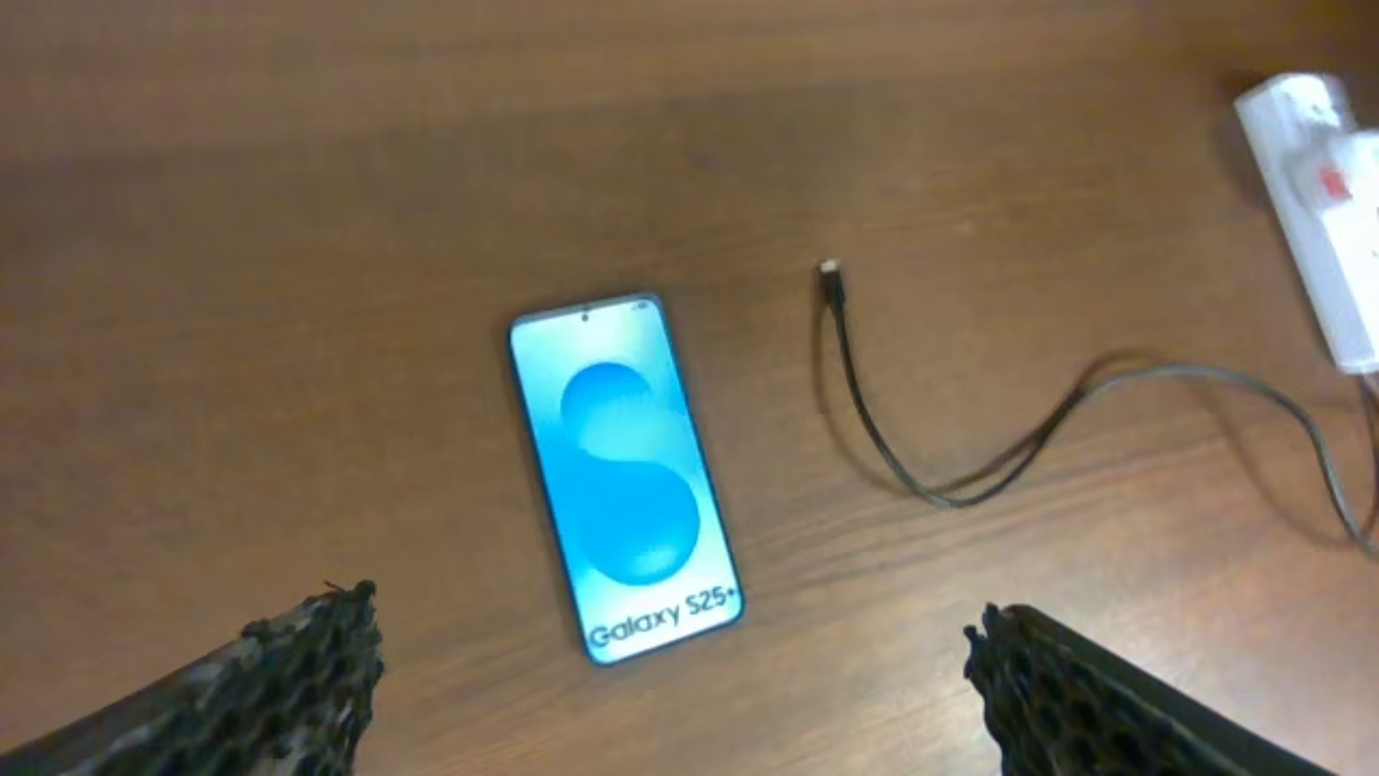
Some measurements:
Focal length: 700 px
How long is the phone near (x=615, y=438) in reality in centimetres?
15.9 cm.
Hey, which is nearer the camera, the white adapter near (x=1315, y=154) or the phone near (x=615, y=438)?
The phone.
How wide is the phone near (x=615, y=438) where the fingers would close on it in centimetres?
7.5 cm.
